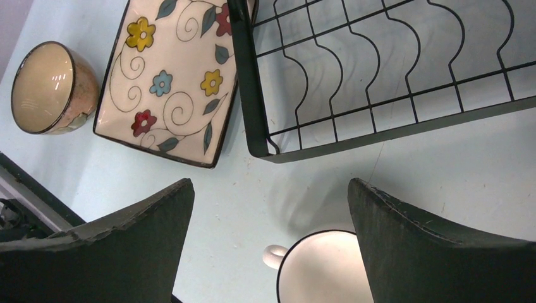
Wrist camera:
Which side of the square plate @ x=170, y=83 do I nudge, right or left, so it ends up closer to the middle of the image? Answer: Left.
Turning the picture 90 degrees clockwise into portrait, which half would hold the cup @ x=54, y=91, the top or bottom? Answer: Top.
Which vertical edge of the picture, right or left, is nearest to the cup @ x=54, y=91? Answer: Left.
